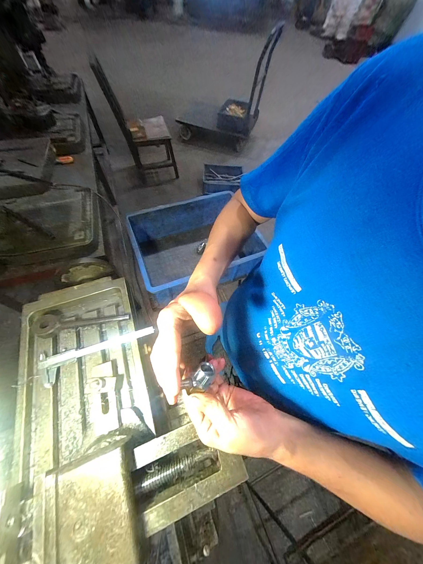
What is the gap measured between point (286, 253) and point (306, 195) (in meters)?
0.066

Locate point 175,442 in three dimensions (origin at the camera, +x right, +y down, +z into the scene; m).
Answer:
(-0.055, 0.244, 0.299)

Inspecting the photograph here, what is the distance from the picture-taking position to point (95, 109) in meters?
1.704

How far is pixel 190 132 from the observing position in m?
2.120

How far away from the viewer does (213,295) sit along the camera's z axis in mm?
243

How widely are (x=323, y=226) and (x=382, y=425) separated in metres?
0.193

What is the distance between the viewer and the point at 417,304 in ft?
0.462

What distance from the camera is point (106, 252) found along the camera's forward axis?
5.090 feet

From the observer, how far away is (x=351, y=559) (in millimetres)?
413

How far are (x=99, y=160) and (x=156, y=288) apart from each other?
5.898 feet

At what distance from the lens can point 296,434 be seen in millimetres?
229

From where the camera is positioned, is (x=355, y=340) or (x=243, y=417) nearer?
(x=355, y=340)

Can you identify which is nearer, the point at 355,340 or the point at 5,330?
the point at 355,340

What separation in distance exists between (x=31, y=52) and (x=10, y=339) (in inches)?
76.83

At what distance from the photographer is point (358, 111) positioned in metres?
0.177

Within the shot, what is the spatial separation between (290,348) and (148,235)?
0.658 meters

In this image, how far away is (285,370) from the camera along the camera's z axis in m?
0.256

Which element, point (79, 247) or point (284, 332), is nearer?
point (284, 332)

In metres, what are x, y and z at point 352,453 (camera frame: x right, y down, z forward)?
(0.166, 0.201, 0.231)

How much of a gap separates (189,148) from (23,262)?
205.1cm

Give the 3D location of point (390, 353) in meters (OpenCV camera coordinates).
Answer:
(0.146, 0.059, 0.161)

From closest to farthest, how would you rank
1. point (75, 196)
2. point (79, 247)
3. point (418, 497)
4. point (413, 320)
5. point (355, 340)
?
1. point (413, 320)
2. point (355, 340)
3. point (418, 497)
4. point (79, 247)
5. point (75, 196)

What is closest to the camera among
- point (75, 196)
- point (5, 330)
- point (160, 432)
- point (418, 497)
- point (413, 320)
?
point (413, 320)
